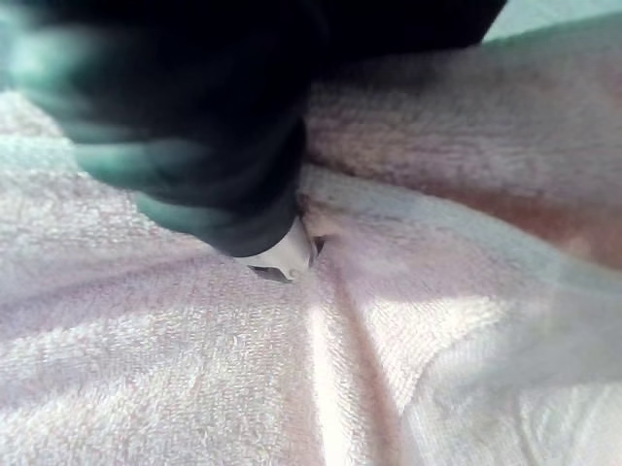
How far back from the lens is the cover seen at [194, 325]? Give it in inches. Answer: Somewhere near 4.1 inches.
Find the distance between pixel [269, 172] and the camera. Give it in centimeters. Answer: The depth is 6.7 centimeters.
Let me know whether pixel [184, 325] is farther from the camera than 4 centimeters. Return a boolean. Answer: true
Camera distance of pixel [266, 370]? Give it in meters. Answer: Depth: 0.109 meters.
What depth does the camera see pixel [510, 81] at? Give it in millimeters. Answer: It's about 107 millimeters away.
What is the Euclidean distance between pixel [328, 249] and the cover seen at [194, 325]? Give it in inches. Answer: 2.2 inches or so.
